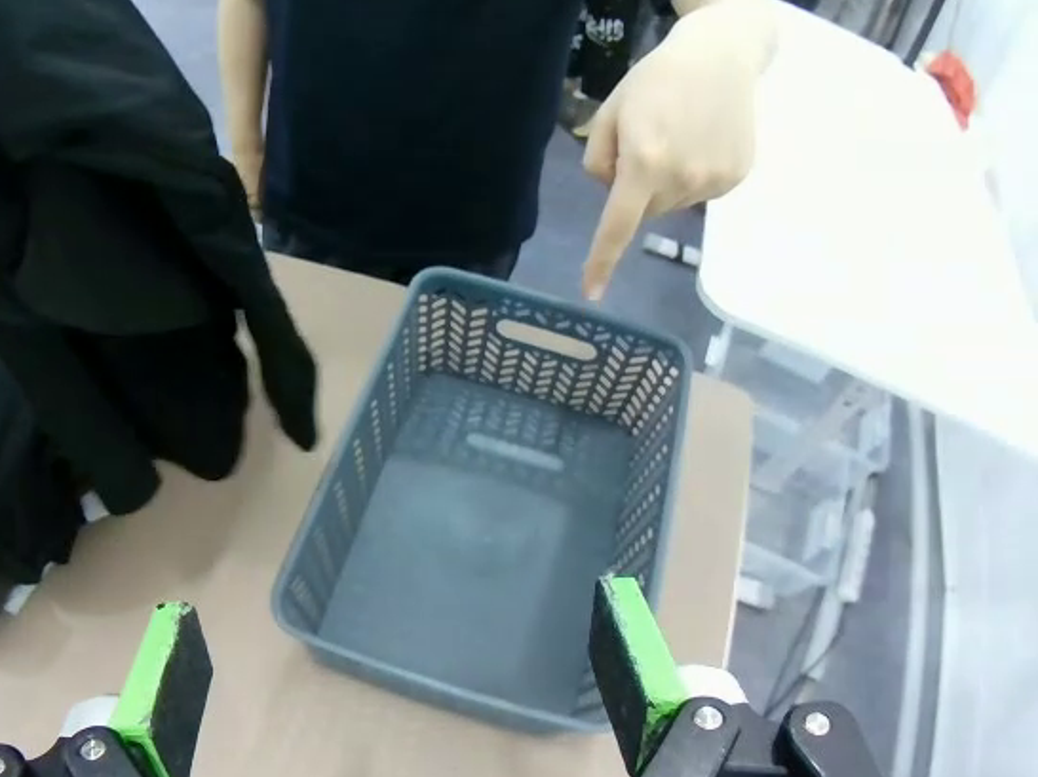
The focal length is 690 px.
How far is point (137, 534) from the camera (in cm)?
53.7
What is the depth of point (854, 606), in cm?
144.7
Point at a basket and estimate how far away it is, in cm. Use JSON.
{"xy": [499, 475], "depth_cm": 58.0}
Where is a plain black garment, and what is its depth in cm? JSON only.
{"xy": [419, 71], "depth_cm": 62.1}
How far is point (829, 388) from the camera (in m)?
1.764
